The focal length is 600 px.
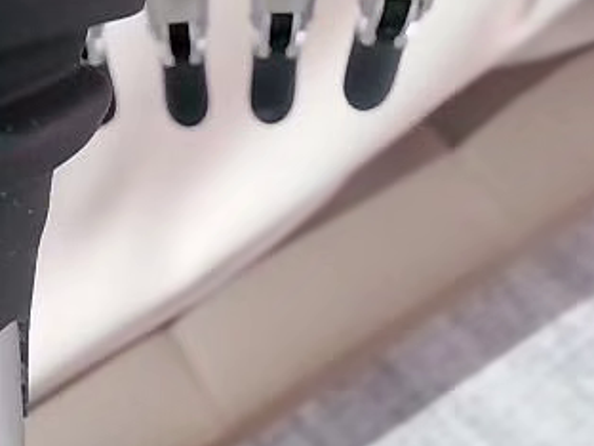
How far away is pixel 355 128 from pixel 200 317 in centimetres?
15.0

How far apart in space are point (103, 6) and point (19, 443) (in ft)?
0.185

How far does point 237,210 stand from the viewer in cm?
36.5

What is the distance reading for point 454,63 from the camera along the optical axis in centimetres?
38.4

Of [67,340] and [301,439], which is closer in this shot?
[67,340]

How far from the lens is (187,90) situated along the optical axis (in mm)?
169

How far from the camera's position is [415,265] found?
1.376 ft

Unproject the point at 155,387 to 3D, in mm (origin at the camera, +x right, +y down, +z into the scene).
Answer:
(-88, 104, 365)

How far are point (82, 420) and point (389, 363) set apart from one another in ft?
1.196

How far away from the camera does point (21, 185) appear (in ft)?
0.187

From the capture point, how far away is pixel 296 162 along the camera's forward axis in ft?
1.213

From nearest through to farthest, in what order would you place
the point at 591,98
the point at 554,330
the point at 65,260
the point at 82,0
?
1. the point at 82,0
2. the point at 65,260
3. the point at 591,98
4. the point at 554,330

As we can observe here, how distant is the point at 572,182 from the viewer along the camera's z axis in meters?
0.457

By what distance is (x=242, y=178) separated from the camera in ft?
1.178

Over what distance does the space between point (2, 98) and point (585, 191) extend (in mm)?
466

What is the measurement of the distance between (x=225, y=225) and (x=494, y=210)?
188mm

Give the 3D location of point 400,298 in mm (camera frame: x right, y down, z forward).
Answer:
(67, 50, 414)

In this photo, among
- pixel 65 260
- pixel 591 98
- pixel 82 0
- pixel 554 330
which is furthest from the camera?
pixel 554 330

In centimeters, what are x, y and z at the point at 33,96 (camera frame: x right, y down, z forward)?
(-2.6, -1.3, 5.8)

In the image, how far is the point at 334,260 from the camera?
407 mm

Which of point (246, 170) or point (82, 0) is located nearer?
point (82, 0)

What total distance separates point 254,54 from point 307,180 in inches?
7.80

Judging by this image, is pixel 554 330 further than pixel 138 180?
Yes
